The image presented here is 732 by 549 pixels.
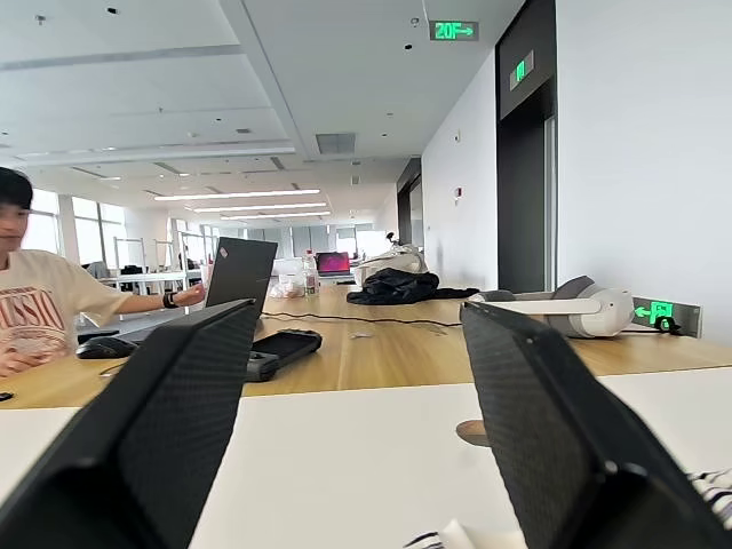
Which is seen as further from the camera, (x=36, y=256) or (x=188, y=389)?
(x=36, y=256)

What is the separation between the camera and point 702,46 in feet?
3.842

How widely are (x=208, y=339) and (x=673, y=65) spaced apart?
193.3cm

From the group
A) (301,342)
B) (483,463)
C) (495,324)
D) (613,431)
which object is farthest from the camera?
(301,342)

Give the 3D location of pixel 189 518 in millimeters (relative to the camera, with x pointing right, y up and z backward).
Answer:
(-33, -43, -65)

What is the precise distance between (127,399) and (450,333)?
71.4 centimetres

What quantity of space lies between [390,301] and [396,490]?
97.0 centimetres

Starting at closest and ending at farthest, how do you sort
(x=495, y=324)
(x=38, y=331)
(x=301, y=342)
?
1. (x=495, y=324)
2. (x=301, y=342)
3. (x=38, y=331)

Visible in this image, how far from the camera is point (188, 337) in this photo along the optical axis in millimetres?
67

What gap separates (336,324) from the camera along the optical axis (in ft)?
2.958

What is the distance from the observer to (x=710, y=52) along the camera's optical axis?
3.764ft

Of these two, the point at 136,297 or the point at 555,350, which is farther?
the point at 136,297

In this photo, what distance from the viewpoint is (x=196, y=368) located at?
68mm

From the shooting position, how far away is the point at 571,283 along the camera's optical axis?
2.096ft

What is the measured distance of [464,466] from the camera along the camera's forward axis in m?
0.278

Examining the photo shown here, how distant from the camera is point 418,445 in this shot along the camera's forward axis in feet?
1.019

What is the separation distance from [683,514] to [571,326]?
0.667 m

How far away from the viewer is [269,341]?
1.988ft

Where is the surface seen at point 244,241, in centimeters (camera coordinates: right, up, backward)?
(-28.6, 11.9, -81.4)

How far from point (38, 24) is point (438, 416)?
3.328 m

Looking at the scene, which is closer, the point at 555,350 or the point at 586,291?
the point at 555,350

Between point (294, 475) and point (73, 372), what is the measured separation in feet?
1.911

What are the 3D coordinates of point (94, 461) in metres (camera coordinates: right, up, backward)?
(-0.036, -0.022, -0.046)
